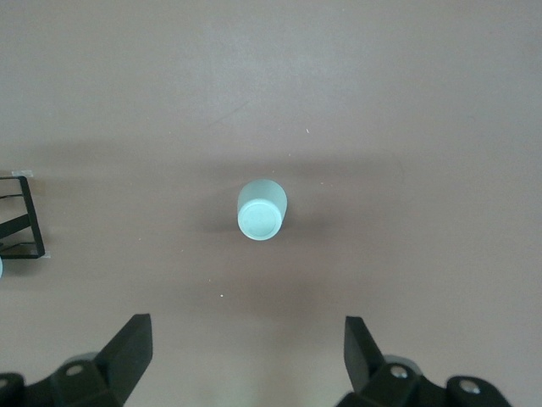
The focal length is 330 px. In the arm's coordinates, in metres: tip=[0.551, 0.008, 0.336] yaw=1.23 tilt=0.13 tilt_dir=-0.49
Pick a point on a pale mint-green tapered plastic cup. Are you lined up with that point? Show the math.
Pale mint-green tapered plastic cup: pixel (262, 203)
Spot straight below the gripper: (266, 202)
Error right in the picture ≈ -0.004 m
Error up in the picture ≈ 0.000 m
Picture right, in the arm's axes = (cos(yaw), sin(yaw)) = (cos(1.23), sin(1.23)) = (0.334, 0.942)
Picture up, in the arm's axes = (-sin(yaw), cos(yaw)) = (-0.942, 0.334)
Move = error right × picture right + error up × picture up = -0.004 × (0.334, 0.942) + 0.000 × (-0.942, 0.334) = (-0.001, -0.004) m
Goal = tip + move = (0.551, 0.008) + (-0.001, -0.004) = (0.550, 0.004) m
Distance to move = √((-0.001)² + (-0.004)²) = 0.004 m
Lined up (within 0.02 m)? 0.004 < 0.02, so yes
